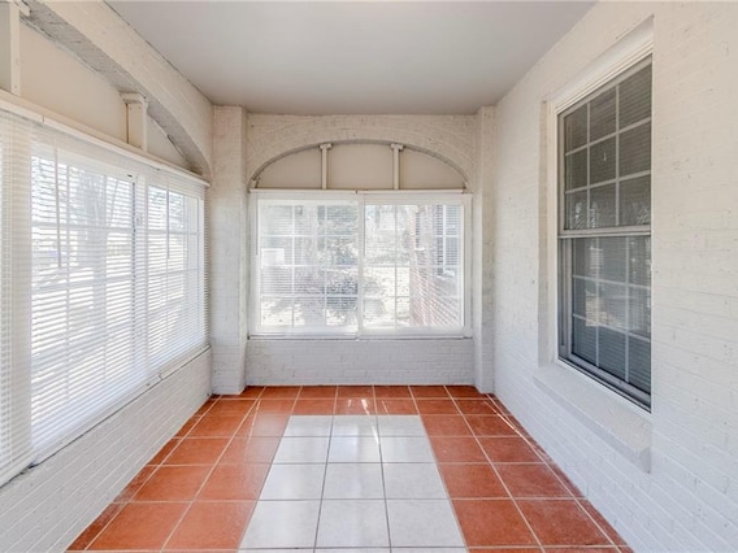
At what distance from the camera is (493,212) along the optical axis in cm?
414

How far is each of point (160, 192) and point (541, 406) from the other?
10.7 feet

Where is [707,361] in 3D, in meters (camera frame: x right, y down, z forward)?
(1.32, 0.33, 1.62)

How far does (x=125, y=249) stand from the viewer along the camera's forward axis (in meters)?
2.75

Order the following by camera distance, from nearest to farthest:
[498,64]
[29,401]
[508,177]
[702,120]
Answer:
[702,120] → [29,401] → [498,64] → [508,177]

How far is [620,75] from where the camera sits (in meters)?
2.35

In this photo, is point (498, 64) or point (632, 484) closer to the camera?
point (632, 484)

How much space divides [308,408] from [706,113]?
11.3 feet

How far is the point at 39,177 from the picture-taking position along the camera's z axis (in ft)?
6.76

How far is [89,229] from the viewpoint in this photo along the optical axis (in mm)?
2401

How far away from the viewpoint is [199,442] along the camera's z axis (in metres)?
3.21

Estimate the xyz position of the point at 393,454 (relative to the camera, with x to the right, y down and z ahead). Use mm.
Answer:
(172, 1260, 2973)

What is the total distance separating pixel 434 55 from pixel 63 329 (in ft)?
9.36

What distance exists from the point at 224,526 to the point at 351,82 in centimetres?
322

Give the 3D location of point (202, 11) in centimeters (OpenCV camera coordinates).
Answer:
(-97, -154, 247)

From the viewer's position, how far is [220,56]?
120 inches

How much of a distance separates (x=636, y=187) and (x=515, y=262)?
143 centimetres

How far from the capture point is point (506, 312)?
12.5 ft

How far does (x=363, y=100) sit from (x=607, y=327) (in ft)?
9.17

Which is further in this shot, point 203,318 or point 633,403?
point 203,318

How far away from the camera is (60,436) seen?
2.17 m

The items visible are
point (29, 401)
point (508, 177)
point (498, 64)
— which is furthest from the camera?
point (508, 177)

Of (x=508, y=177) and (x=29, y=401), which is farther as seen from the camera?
(x=508, y=177)
